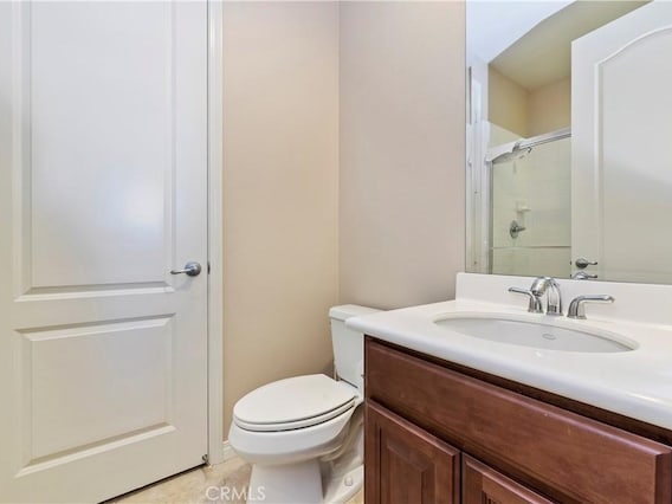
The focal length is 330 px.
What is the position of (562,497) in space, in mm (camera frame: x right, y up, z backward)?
(332, -360, -491)

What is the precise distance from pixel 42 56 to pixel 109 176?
433 millimetres

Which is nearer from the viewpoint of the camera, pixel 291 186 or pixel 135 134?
pixel 135 134

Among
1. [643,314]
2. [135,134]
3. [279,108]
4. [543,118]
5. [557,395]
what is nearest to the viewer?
[557,395]

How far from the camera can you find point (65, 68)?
46.1 inches

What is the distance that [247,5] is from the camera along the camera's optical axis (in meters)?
1.53

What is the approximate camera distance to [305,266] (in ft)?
5.70

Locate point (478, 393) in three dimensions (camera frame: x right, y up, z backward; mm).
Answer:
(252, -250, -590)

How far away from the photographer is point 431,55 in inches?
52.8

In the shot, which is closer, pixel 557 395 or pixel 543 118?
pixel 557 395

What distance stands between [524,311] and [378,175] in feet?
2.94

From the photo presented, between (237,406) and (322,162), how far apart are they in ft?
4.05

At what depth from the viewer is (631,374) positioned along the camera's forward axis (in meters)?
0.48

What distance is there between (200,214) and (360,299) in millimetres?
860

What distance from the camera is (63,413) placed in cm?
117

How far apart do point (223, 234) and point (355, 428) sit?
99cm

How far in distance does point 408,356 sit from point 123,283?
114 cm

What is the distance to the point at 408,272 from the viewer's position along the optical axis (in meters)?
1.44

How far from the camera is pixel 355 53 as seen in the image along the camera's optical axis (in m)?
1.71

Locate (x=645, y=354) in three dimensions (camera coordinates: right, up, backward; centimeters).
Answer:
(53, -18, -58)

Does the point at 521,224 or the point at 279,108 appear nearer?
the point at 521,224

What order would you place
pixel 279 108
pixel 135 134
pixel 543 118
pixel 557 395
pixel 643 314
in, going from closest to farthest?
1. pixel 557 395
2. pixel 643 314
3. pixel 543 118
4. pixel 135 134
5. pixel 279 108

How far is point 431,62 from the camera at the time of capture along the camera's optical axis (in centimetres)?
134
